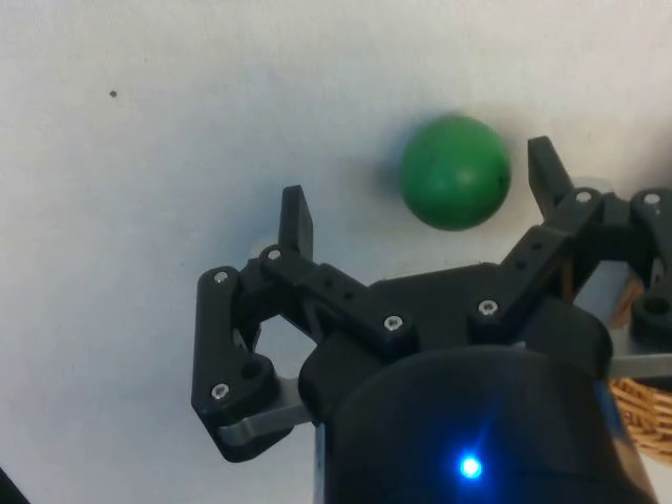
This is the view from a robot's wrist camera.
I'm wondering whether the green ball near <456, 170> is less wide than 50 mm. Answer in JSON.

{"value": true}

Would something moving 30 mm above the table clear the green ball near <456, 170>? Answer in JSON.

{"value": false}

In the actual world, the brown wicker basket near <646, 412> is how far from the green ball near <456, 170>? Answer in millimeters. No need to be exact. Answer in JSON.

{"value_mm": 144}

